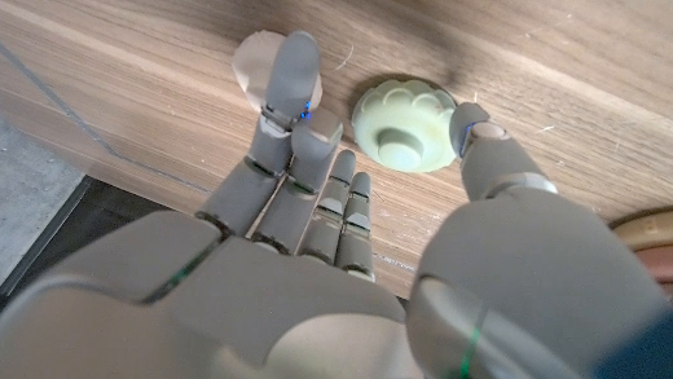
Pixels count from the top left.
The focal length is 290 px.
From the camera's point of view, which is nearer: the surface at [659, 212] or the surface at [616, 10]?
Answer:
The surface at [616, 10].
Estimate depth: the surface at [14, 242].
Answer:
59.5cm.
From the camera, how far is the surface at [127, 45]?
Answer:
20.5cm.
